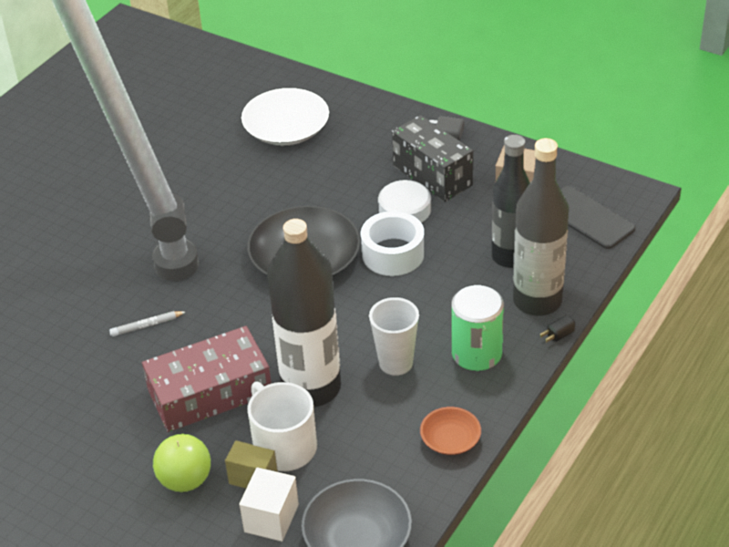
Q1. Would the box located at x=433, y=158 be more than 3 m from the camera in this shot?
A1. no

Q2. Would pixel x=380, y=210 be more than 0.95 m from the camera in this shot?
A2. yes

Q3. Would the bottle located at x=540, y=238 be more than 4 m from the camera in this shot?
A3. no

